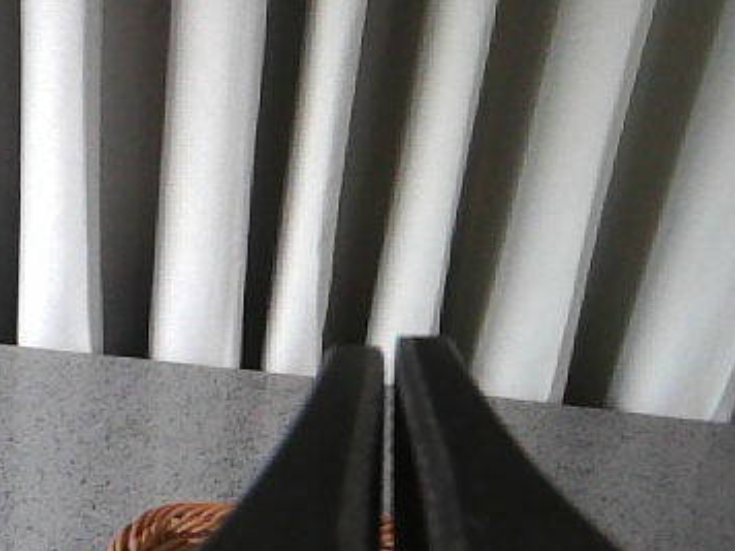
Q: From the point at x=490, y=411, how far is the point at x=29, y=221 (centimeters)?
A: I get 61.9 centimeters.
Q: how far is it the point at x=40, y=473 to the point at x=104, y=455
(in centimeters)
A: Just about 3.7 centimeters.
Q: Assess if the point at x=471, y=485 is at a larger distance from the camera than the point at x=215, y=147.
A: No
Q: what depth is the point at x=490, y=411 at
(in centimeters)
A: The point at x=490, y=411 sits about 9.6 centimeters away.
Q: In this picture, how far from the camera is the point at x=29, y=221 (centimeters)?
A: The depth is 66.8 centimeters.
